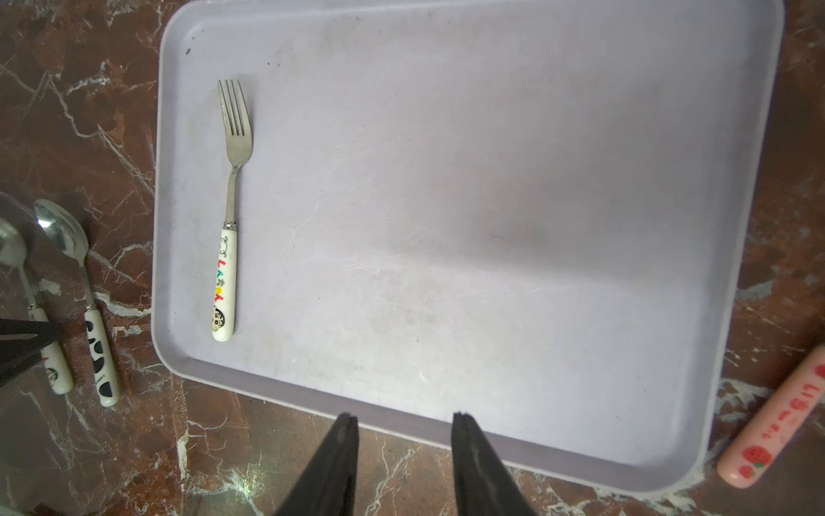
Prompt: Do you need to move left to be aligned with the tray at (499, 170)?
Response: no

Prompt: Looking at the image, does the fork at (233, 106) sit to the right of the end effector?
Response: no

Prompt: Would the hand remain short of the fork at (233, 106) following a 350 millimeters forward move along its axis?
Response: no

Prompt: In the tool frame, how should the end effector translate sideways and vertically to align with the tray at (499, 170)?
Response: To center the tray at (499, 170) on the tool axis, the gripper moves 2.3 inches to the right and 2.1 inches up.

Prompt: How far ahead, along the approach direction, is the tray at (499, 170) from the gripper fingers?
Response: Roughly 4.9 inches ahead of the tips.

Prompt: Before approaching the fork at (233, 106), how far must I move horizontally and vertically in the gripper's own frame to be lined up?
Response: It's 5.3 inches to the left and 3.4 inches up in the gripper's frame.

